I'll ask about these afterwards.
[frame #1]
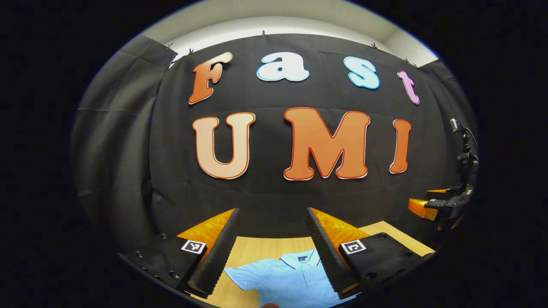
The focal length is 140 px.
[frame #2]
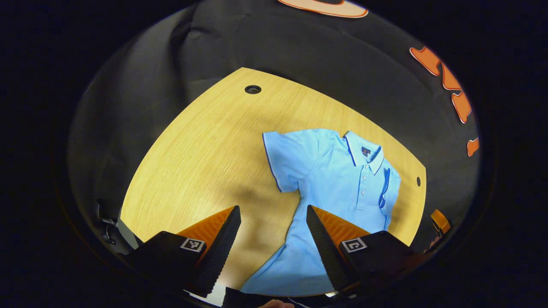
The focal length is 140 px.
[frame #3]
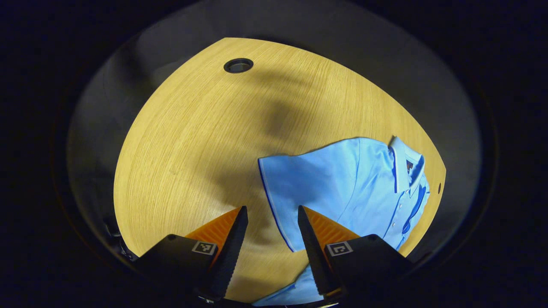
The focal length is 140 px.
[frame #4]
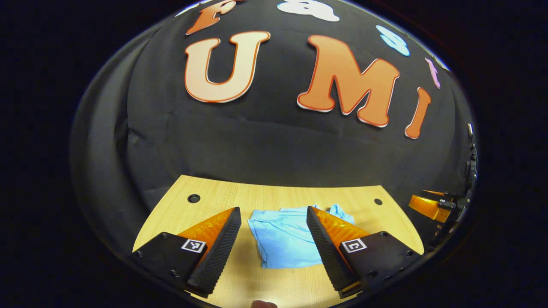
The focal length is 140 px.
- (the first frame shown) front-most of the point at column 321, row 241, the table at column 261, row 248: the point at column 321, row 241
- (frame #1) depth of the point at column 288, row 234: 580 millimetres
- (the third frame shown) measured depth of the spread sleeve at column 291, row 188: 164 millimetres
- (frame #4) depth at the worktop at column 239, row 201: 494 millimetres
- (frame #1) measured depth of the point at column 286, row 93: 524 millimetres
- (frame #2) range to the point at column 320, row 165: 316 millimetres
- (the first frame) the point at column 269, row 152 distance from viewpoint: 538 millimetres
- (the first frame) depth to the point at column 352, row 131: 486 millimetres
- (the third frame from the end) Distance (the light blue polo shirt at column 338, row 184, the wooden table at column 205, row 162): 313 millimetres
